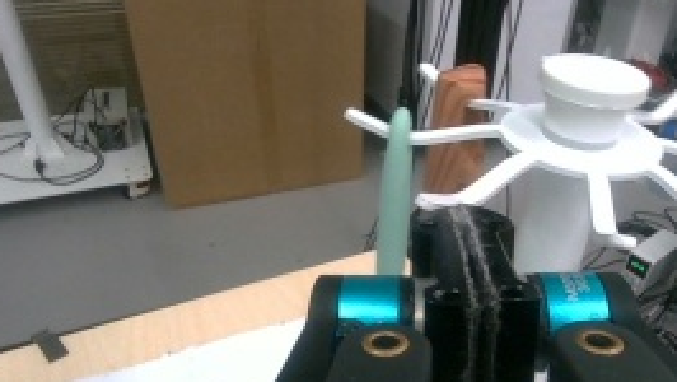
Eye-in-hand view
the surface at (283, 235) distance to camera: 1.9 metres
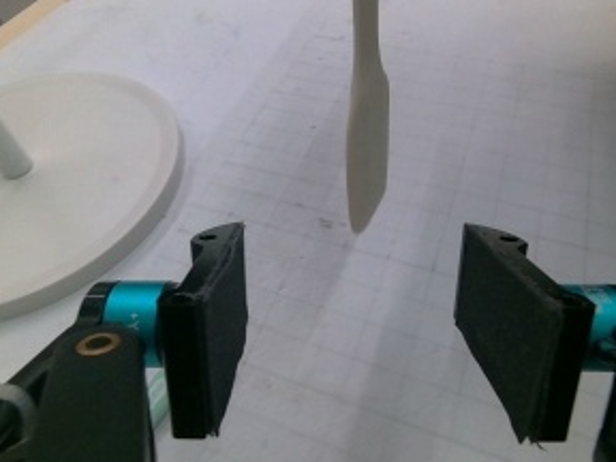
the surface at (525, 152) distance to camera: 0.3 metres
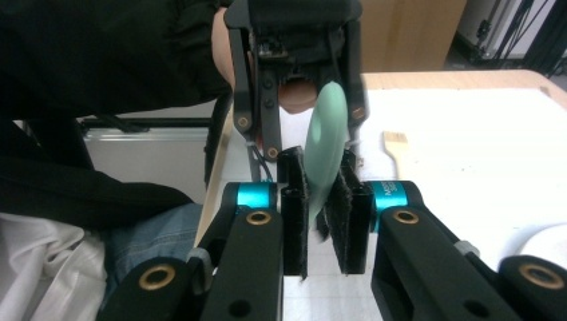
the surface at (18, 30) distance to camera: 0.2 metres
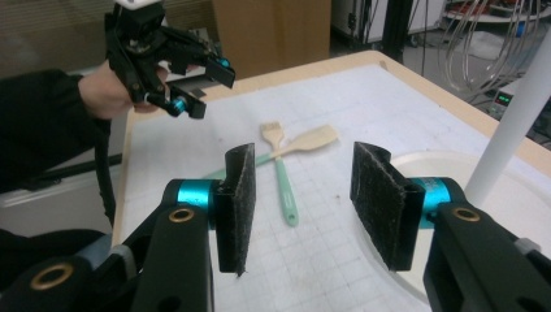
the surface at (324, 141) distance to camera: 0.4 metres
